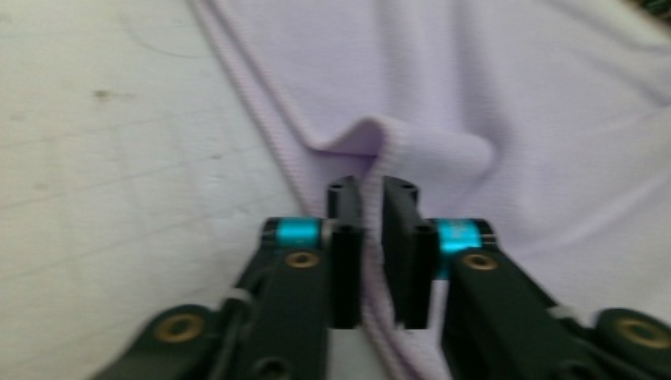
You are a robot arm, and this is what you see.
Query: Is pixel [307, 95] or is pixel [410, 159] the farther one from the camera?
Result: pixel [307, 95]
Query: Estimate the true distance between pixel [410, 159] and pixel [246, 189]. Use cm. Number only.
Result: 6.2
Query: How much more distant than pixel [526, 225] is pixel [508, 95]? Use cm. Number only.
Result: 5.4
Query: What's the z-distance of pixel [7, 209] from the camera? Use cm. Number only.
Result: 10.4
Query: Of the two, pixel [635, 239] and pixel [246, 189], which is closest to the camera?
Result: pixel [246, 189]
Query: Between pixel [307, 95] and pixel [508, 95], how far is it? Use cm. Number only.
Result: 12.2
